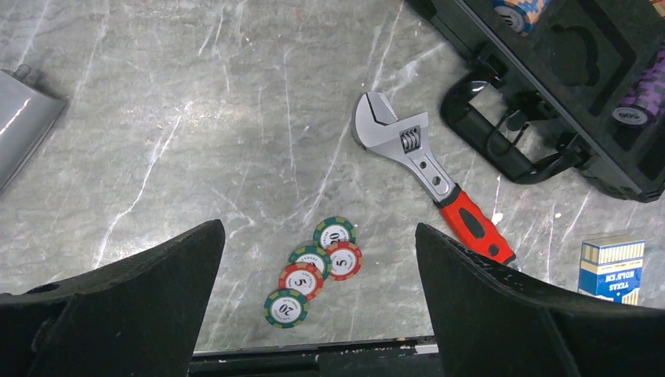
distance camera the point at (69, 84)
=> ~24.3 cm
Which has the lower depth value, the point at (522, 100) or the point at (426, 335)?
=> the point at (522, 100)
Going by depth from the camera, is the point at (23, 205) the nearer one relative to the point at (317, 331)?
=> yes
